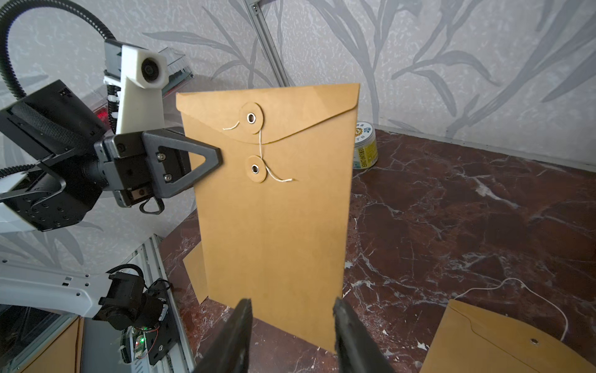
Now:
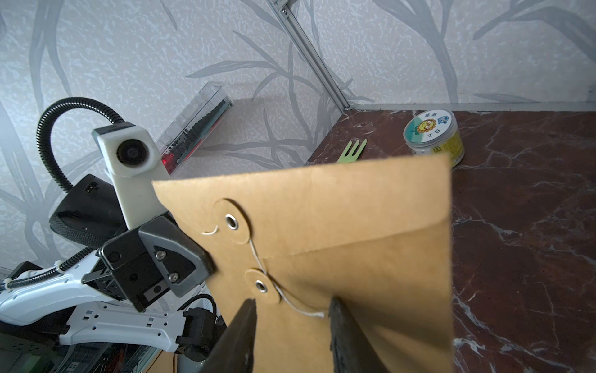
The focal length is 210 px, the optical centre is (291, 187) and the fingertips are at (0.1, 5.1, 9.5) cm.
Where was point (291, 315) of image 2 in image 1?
[269, 190]
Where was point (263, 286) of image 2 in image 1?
[257, 168]
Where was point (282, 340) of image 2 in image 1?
[256, 217]
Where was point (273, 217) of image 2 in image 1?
[281, 112]
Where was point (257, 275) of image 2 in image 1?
[255, 159]
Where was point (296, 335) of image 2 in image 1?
[269, 208]
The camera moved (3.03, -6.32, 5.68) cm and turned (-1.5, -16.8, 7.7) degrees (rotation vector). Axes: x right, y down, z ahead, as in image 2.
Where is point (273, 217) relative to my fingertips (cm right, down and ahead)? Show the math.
Same point in image 1: (281, 112)
Lens distortion: small, but non-square pixels can throw off triangulation
Depth ≈ 8.7 cm
Right of the camera ≈ -0.7 cm
Down from the camera ≈ 1.1 cm
From the fingertips = (right, down, depth) - fingertips = (-0.7, 1.1, 8.7) - (0.1, 5.1, 9.5) = (-0.8, -4.0, -0.8) cm
Between the fingers? no
